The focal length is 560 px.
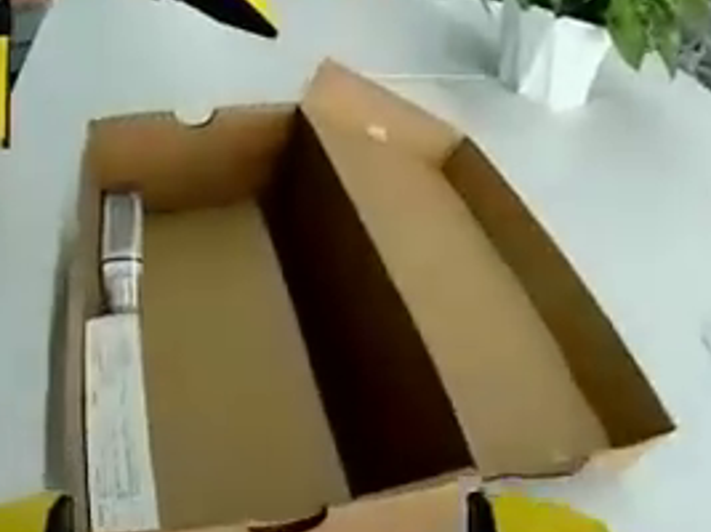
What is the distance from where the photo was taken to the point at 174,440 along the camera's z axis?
0.28 m

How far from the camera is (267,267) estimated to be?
393 mm

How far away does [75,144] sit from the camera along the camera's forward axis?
48.0 centimetres

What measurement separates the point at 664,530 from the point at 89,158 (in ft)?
1.45

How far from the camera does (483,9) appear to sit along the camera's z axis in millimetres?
990

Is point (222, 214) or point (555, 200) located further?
point (555, 200)

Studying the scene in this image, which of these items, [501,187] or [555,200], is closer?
[501,187]

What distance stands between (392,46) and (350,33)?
69 millimetres

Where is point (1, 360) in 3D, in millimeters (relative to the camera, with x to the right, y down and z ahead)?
(-220, 62, 299)

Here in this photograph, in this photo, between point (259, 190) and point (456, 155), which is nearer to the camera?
point (259, 190)

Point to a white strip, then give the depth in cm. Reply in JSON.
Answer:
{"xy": [113, 424], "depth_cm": 21.8}

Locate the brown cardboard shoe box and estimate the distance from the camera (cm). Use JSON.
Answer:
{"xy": [214, 333], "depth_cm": 34.3}

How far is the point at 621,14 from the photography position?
543mm

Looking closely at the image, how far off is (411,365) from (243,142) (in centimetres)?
22.5

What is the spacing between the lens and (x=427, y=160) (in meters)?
0.48

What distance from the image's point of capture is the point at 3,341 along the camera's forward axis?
30.9 centimetres

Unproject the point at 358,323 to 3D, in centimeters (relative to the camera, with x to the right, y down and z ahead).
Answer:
(0.2, 3.2, 31.3)

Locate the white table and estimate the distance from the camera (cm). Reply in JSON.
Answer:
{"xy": [693, 184], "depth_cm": 60.4}

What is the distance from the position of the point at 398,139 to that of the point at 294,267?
143 millimetres

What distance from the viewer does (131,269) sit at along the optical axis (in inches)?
13.19
